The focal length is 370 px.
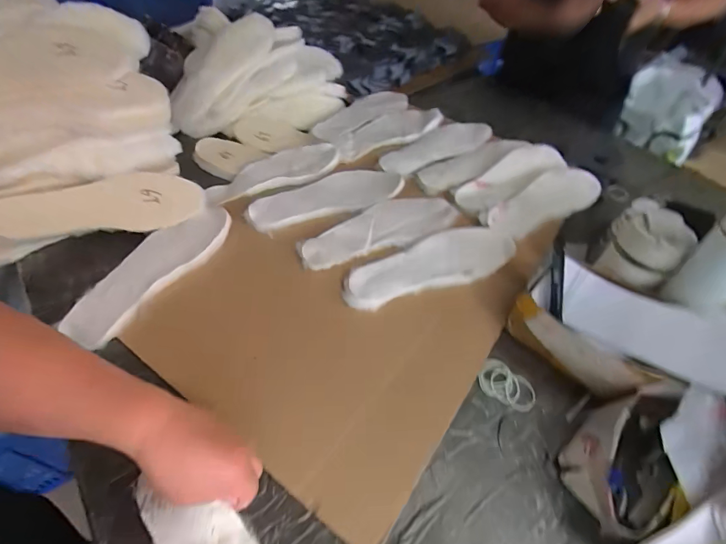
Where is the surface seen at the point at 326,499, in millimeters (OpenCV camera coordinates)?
(-38, 241, 394)

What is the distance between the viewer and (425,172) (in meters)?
0.718

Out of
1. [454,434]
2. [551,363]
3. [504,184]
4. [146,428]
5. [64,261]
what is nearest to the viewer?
[146,428]

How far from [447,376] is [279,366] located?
0.718ft

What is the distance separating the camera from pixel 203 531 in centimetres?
35.2

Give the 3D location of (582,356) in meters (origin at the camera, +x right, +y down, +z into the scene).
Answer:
(0.266, 0.103, 0.452)

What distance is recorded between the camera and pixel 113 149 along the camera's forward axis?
59.7cm

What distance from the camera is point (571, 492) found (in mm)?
409

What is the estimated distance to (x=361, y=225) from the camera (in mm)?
629

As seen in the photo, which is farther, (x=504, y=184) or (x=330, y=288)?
(x=504, y=184)

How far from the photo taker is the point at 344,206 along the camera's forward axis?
25.52 inches

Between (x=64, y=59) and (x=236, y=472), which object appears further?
(x=64, y=59)

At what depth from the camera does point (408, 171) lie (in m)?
0.729

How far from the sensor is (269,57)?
830mm

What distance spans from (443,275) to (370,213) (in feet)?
0.566

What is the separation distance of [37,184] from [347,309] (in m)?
0.515

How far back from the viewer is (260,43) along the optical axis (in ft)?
2.646

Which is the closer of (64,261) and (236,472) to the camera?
(236,472)

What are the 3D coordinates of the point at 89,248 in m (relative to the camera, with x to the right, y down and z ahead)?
(-0.425, -0.037, 0.579)

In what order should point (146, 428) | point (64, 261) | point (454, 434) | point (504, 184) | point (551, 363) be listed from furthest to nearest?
point (504, 184) > point (64, 261) > point (551, 363) > point (454, 434) > point (146, 428)

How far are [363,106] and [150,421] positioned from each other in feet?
2.563

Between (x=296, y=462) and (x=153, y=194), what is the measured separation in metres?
0.462

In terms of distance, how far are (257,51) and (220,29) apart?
105 mm
